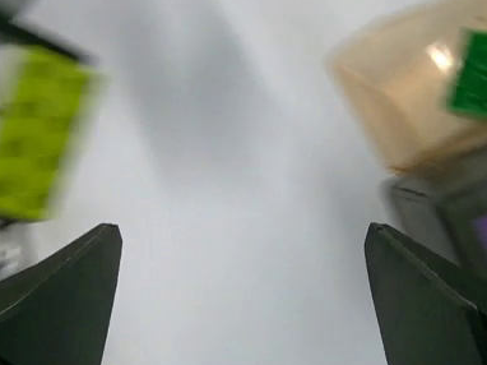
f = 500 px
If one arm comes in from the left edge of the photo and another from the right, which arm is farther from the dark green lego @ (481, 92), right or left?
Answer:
left
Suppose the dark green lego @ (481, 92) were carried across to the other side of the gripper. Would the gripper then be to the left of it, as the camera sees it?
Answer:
no
